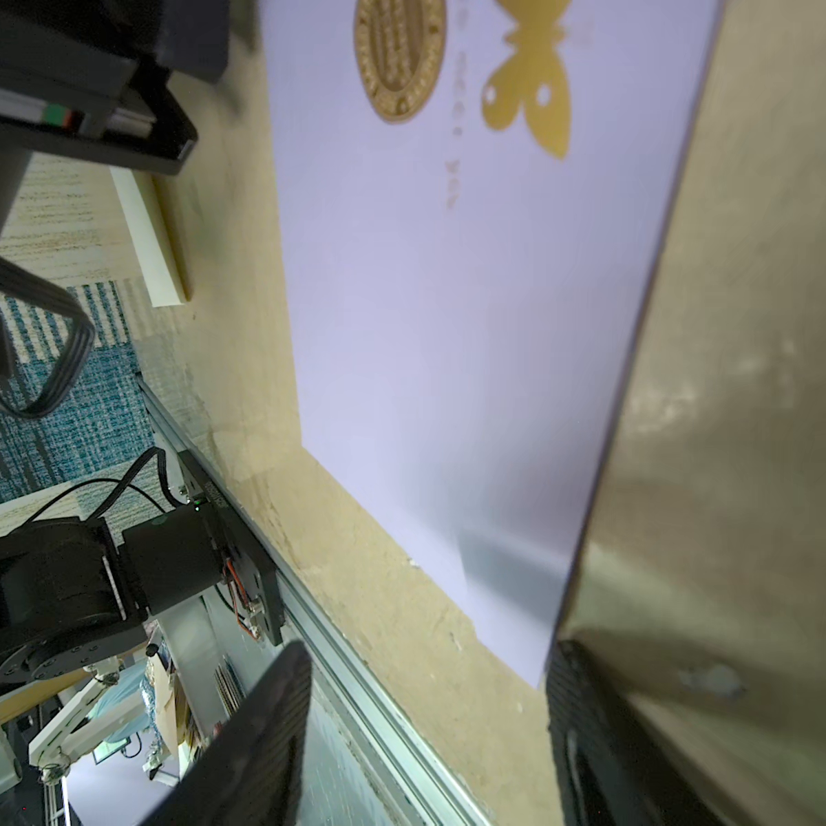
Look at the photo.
Prompt: Is it wrong to say that the gold butterfly sits right of the round gold seal from the camera's point of view? Format: JSON
Response: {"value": "no"}

Prompt: After rotating this photo by 180 degrees, is the gold butterfly to the right or left of the round gold seal? Format: JSON
Response: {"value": "left"}

